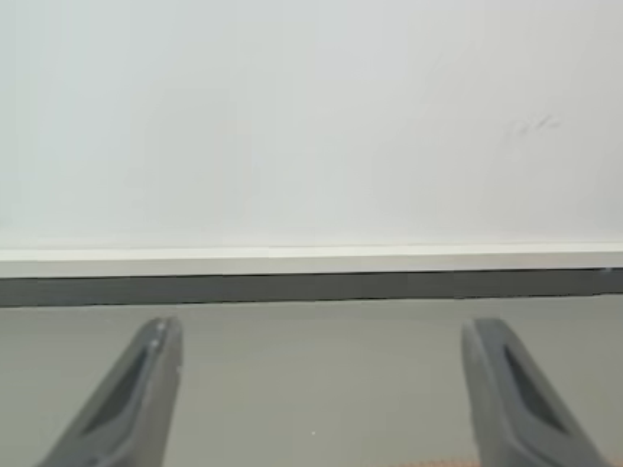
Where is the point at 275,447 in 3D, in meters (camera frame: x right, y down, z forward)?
(-0.031, 0.182, 0.582)

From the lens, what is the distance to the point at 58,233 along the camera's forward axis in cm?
64.4

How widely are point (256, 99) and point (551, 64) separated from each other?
249 millimetres

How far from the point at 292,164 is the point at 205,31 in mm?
136

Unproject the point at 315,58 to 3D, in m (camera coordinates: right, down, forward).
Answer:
(0.004, -0.138, 0.579)

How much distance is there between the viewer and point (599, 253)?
28.62 inches

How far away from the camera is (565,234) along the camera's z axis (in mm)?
719

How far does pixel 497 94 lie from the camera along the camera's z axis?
0.617 metres

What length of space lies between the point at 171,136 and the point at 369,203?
191mm

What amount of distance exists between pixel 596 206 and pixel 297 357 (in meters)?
0.334

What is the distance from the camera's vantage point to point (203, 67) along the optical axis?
1.874 feet

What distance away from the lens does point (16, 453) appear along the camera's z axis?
1.814 feet

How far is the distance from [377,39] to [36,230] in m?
0.342

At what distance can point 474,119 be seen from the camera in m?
0.629

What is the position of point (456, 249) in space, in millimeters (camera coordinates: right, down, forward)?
(145, 16, 709)

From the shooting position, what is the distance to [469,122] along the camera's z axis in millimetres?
630

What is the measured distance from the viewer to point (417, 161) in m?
0.647

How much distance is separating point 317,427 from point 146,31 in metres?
0.351
